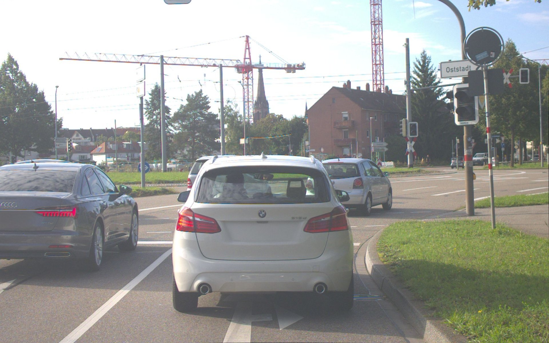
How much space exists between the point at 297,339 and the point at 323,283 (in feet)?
2.47

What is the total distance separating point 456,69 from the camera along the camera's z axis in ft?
77.4

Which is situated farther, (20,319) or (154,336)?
(20,319)

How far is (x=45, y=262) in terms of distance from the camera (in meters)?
11.9

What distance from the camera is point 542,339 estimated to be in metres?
7.10

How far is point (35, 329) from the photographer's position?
29.0 feet

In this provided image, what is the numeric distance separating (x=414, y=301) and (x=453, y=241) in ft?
18.5

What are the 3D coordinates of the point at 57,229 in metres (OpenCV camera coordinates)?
(-2.64, 0.75, 12.04)

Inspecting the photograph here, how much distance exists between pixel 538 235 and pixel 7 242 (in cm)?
873

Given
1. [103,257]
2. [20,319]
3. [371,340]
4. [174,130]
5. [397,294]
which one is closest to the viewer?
[371,340]

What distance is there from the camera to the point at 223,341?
832 cm

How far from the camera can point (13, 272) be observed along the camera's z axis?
1256 centimetres

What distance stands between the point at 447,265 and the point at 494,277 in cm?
133

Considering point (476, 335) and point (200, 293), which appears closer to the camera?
point (476, 335)

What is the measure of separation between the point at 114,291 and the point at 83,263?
1.37 meters

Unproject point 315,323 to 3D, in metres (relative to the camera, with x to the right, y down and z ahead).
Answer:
(0.40, 1.44, 9.15)

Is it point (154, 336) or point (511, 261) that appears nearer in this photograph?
point (154, 336)

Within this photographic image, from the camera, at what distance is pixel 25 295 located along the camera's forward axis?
36.6ft

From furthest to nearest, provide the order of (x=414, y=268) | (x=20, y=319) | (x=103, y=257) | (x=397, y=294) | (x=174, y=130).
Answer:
(x=174, y=130) → (x=103, y=257) → (x=414, y=268) → (x=397, y=294) → (x=20, y=319)

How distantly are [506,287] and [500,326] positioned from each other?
228 cm

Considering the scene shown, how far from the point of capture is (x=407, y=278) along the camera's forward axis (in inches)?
438

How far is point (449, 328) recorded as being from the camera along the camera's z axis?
787 centimetres

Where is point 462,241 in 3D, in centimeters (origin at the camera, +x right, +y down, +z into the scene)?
(292, 112, 1511)
